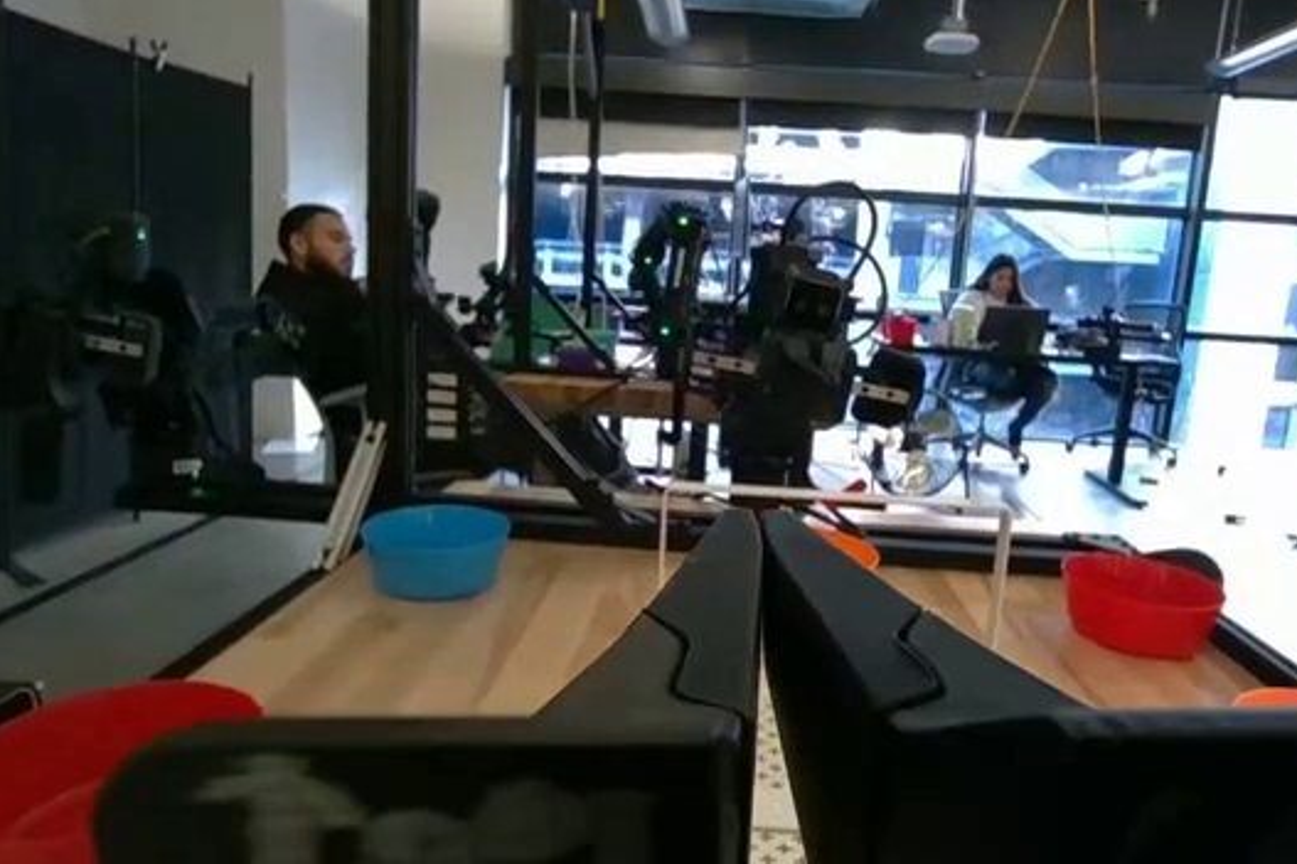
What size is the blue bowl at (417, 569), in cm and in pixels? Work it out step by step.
True size ≈ 10.2 cm
Edge pixels: (367, 552), (503, 552)
Size in pixels = 503 - 367 = 136 px
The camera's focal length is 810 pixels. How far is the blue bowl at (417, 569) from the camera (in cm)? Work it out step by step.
Depth = focal length * true size / size in pixels = 810 * 10.2 / 136 = 60.8 cm
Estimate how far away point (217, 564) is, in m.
2.728
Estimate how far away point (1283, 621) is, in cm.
288.8
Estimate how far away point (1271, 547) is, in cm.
375.6
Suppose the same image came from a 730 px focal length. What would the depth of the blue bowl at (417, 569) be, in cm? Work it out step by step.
Depth = focal length * true size / size in pixels = 730 * 10.2 / 136 = 54.7 cm
